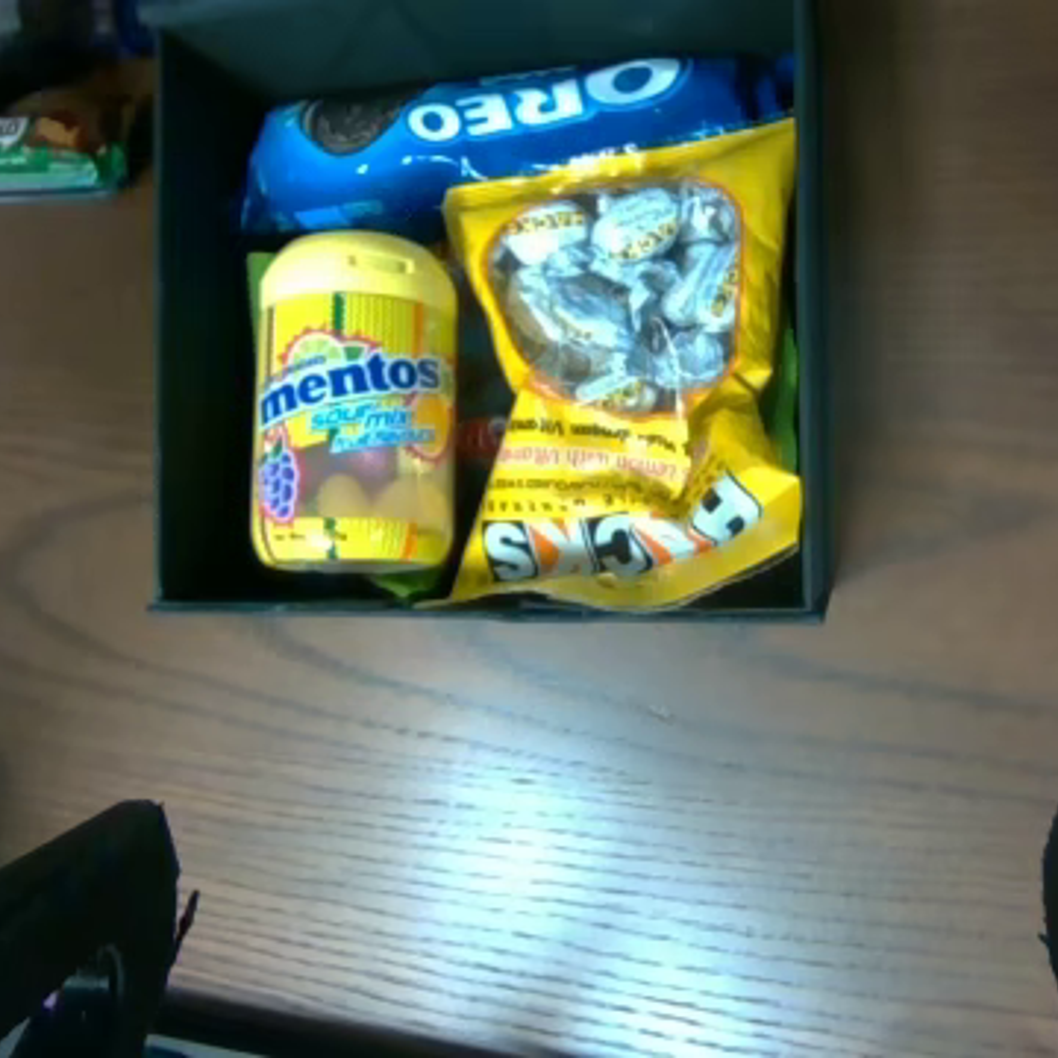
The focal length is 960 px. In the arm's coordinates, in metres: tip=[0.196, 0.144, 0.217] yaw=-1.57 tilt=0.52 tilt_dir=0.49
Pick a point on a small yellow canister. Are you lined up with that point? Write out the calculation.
Small yellow canister: at (354, 415)
Where the gripper would land: (780, 650)
Error right in the image ≈ -0.104 m
Error up in the image ≈ 0.067 m
Image right, in the arm's axes = (cos(yaw), sin(yaw)) = (cos(-1.57), sin(-1.57)) = (0.001, -1.000)
Image up, in the arm's axes = (-sin(yaw), cos(yaw)) = (1.000, 0.001)
Move = error right * image right + error up * image up = -0.104 * (0.001, -1.000) + 0.067 * (1.000, 0.001) = (0.067, 0.104) m
Target = tip + move = (0.196, 0.144) + (0.067, 0.104) = (0.263, 0.248) m
Distance to move = sqrt(0.067^2 + 0.104^2) = 0.124 m
Lined up (within 0.02 m)? 0.124 >= 0.02, so no
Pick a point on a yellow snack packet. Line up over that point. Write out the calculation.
Yellow snack packet: at (615, 248)
Where the gripper would land: (780, 650)
Error right in the image ≈ -0.042 m
Error up in the image ≈ 0.118 m
Image right, in the arm's axes = (cos(yaw), sin(yaw)) = (cos(-1.57), sin(-1.57)) = (0.001, -1.000)
Image up, in the arm's axes = (-sin(yaw), cos(yaw)) = (1.000, 0.001)
Move = error right * image right + error up * image up = -0.042 * (0.001, -1.000) + 0.118 * (1.000, 0.001) = (0.118, 0.042) m
Target = tip + move = (0.196, 0.144) + (0.118, 0.042) = (0.314, 0.186) m
Distance to move = sqrt(0.118^2 + 0.042^2) = 0.125 m
Already lined up (within 0.02 m)? 0.125 >= 0.02, so no
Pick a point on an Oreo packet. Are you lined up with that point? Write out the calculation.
Oreo packet: at (360, 157)
Where the gripper would land: (780, 650)
Error right in the image ≈ -0.131 m
Error up in the image ≈ 0.159 m
Image right, in the arm's axes = (cos(yaw), sin(yaw)) = (cos(-1.57), sin(-1.57)) = (0.001, -1.000)
Image up, in the arm's axes = (-sin(yaw), cos(yaw)) = (1.000, 0.001)
Move = error right * image right + error up * image up = -0.131 * (0.001, -1.000) + 0.159 * (1.000, 0.001) = (0.159, 0.131) m
Target = tip + move = (0.196, 0.144) + (0.159, 0.131) = (0.355, 0.275) m
Distance to move = sqrt(0.159^2 + 0.131^2) = 0.206 m
Lined up (within 0.02 m)? 0.206 >= 0.02, so no
